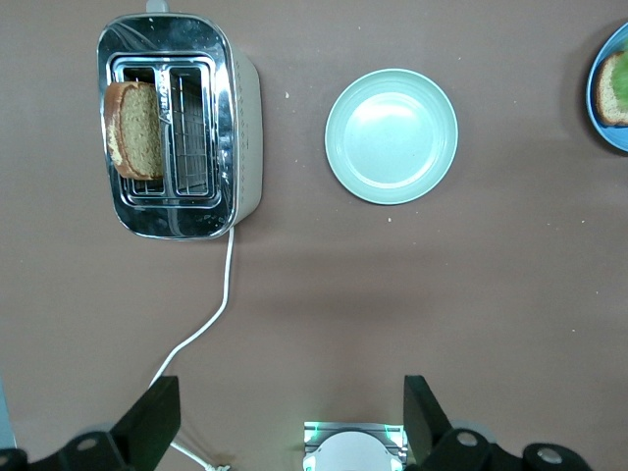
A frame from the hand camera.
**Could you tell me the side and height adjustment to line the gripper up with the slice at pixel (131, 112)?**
Left: 18.6 cm, then up: 17.6 cm.

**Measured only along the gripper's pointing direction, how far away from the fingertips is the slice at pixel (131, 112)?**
Approx. 25.2 cm.

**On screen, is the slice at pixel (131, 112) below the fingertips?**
No.

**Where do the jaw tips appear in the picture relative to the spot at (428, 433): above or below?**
Above.

